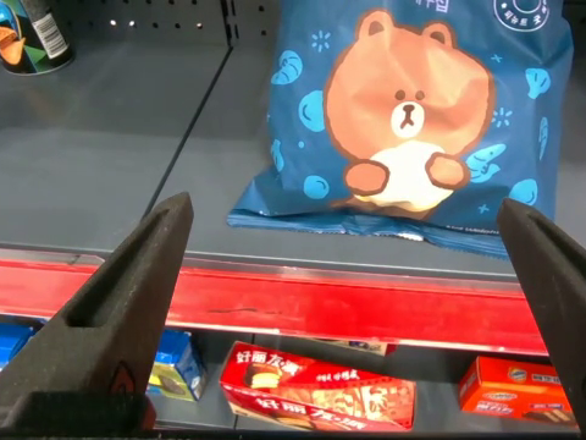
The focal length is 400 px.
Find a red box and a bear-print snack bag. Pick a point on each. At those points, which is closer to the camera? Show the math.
Red box: pixel (303, 392), depth ≈ 45.2 cm
Bear-print snack bag: pixel (416, 91), depth ≈ 17.2 cm
Compare the depths: 17.2 < 45.2
Answer: bear-print snack bag
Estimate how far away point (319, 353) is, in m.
0.564
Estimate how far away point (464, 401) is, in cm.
50.4
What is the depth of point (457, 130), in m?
0.176
